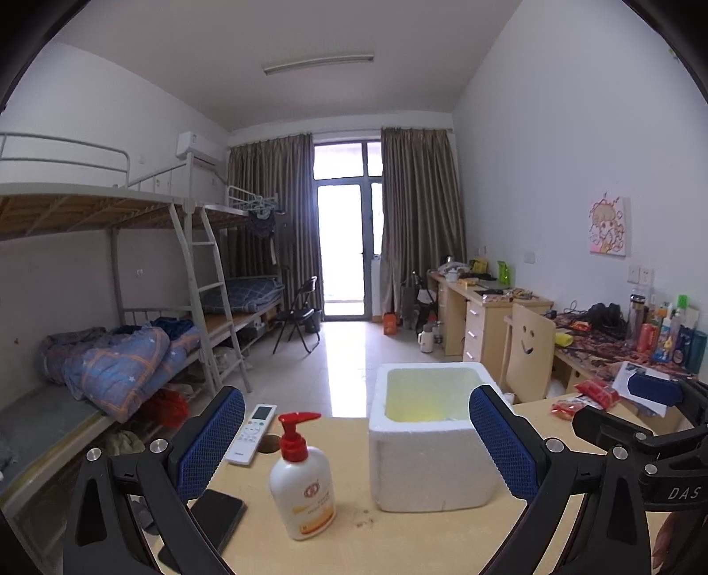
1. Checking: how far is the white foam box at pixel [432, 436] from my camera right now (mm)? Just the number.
260
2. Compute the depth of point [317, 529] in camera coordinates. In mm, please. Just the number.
261
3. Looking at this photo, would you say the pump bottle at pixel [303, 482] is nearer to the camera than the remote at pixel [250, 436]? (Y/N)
Y
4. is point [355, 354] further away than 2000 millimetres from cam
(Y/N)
Y
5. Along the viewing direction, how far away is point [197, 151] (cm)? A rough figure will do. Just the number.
248
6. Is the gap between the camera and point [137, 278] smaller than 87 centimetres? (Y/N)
N
